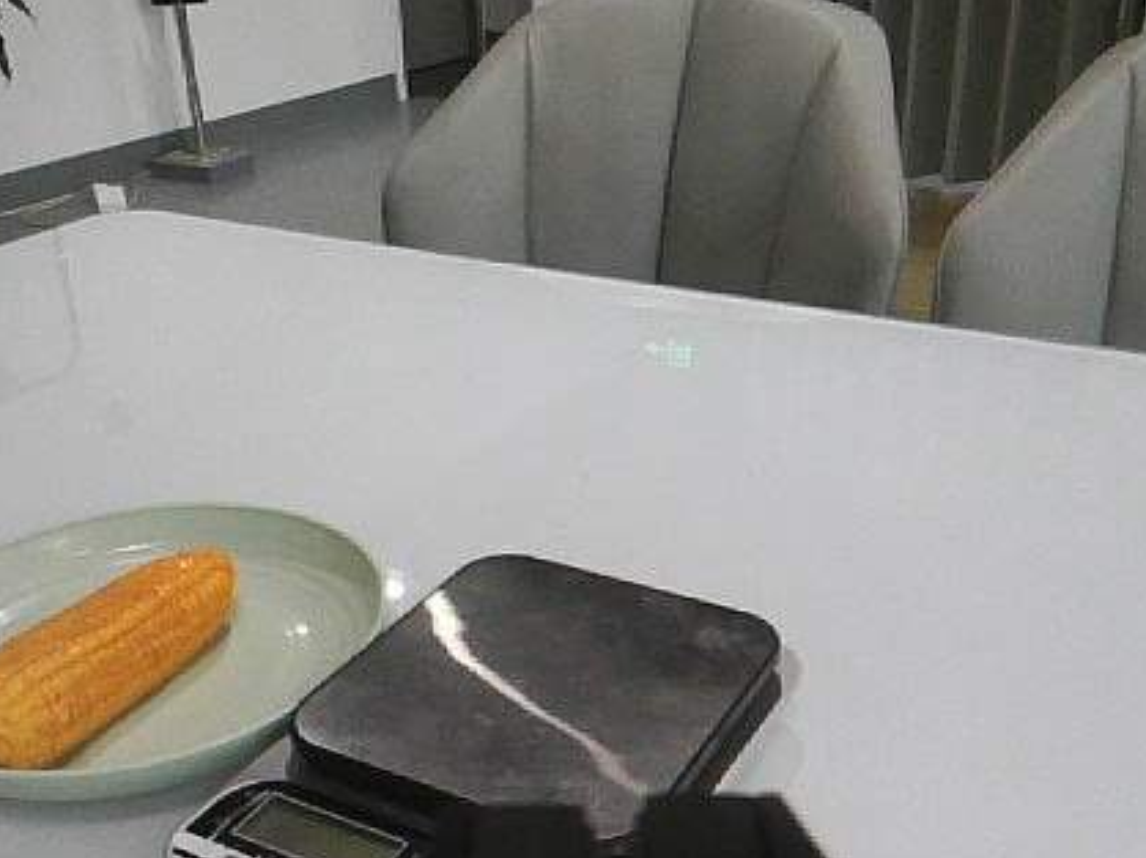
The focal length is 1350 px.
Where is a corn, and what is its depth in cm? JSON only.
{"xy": [75, 672], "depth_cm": 48.5}
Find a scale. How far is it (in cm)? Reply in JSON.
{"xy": [544, 681], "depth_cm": 47.4}
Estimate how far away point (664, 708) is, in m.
0.46
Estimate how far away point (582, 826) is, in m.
0.11
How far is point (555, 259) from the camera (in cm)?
130.2
